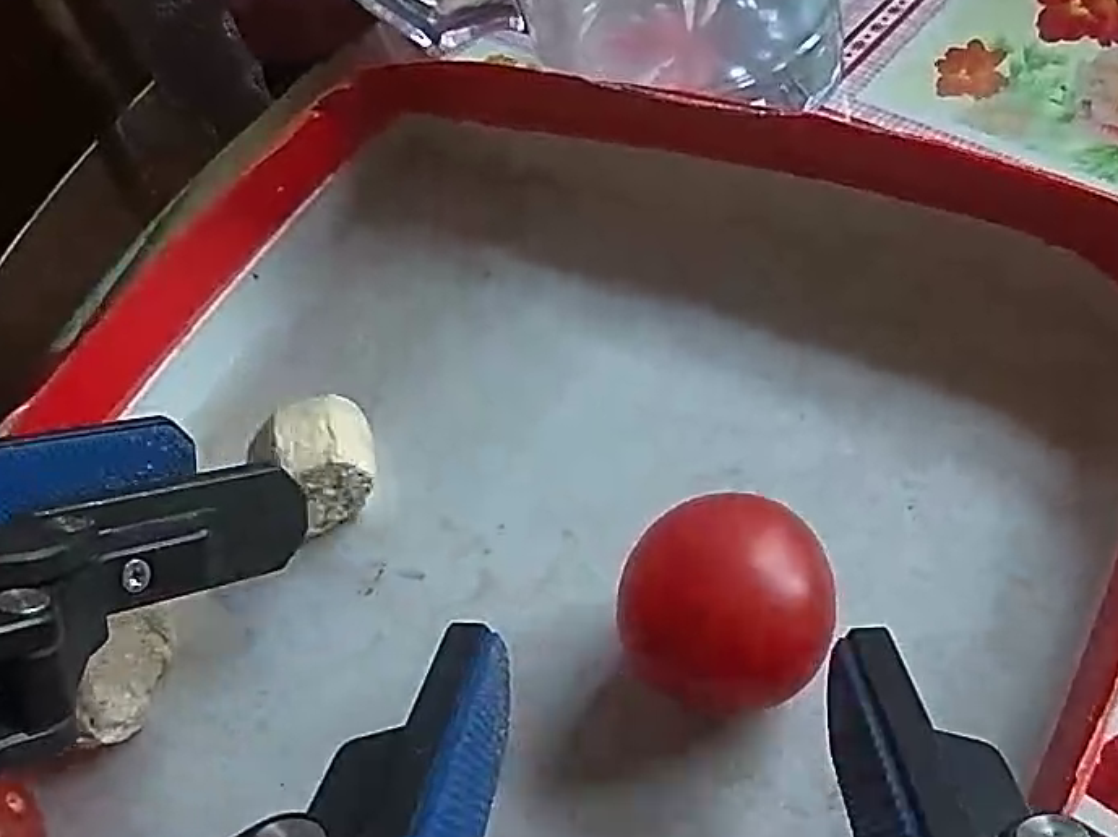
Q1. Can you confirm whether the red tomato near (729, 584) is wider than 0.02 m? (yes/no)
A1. Yes

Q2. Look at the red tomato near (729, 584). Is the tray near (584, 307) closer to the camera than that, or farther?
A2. Farther

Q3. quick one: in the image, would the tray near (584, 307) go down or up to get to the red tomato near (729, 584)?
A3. Down

